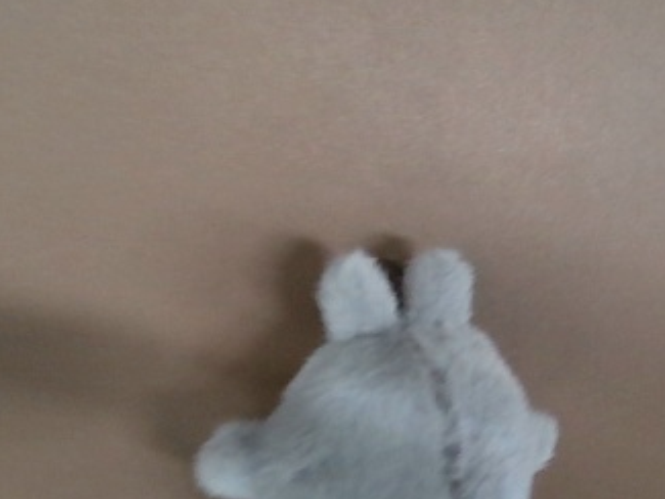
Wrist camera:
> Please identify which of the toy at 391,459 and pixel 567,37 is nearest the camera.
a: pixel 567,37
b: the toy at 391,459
b
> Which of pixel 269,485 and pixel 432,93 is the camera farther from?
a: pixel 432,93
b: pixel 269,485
a
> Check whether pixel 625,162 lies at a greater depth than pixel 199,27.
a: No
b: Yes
b
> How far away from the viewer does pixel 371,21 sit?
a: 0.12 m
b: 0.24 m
b
